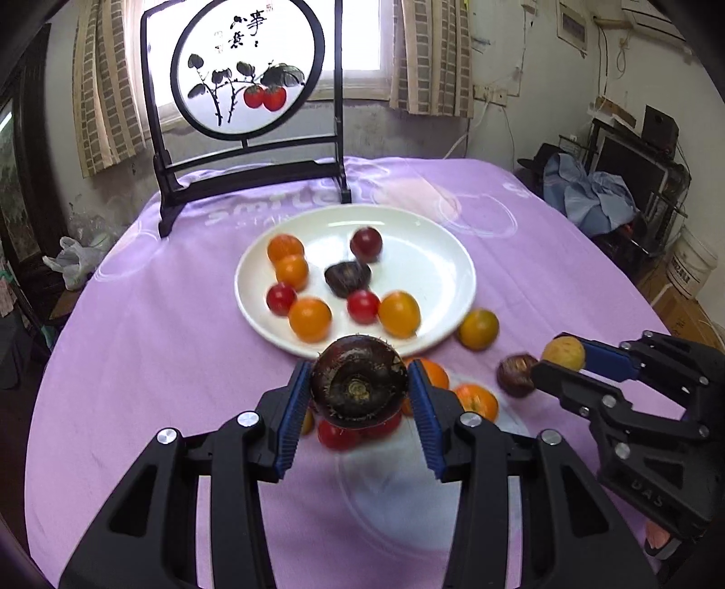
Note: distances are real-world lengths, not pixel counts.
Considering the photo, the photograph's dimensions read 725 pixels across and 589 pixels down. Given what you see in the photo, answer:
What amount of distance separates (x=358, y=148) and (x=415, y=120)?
10.75 inches

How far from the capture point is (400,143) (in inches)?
40.93

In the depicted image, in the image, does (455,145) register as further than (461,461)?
Yes

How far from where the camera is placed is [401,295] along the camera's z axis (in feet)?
0.772

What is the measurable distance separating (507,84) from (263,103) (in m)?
1.184

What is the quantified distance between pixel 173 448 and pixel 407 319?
0.196 m

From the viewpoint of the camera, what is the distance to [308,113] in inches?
35.15

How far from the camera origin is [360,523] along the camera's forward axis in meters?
0.141

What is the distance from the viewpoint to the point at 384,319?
0.770 ft

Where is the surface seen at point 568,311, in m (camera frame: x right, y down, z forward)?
(0.262, 0.016, 0.277)

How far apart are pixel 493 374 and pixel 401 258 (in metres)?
0.174

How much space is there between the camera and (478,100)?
914 mm

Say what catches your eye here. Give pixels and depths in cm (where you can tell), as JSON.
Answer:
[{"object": "black-framed round screen", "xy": [247, 68]}, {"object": "dark brown water chestnut", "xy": [357, 382]}, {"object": "lilac tablecloth", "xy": [158, 344], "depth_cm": 23.9}]

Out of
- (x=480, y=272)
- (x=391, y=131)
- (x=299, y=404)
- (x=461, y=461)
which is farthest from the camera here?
(x=391, y=131)

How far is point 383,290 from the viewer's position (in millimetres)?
295

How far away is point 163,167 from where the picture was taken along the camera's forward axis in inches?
15.01

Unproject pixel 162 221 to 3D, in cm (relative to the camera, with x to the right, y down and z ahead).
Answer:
(-35.6, -14.0, 40.3)
